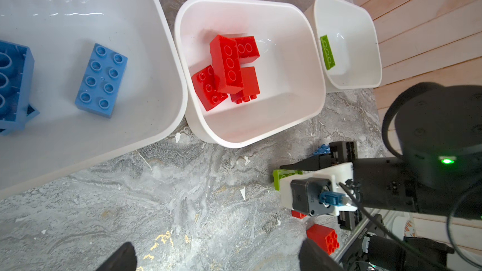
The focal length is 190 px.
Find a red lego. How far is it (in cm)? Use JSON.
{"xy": [223, 46], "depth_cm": 23.6}
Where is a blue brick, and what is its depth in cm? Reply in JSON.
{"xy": [106, 65], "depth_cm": 19.2}
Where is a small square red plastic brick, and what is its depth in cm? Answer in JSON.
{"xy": [203, 79], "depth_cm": 24.1}
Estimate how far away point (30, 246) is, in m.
0.170
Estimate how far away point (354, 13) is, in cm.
40.0
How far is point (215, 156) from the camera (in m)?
0.270
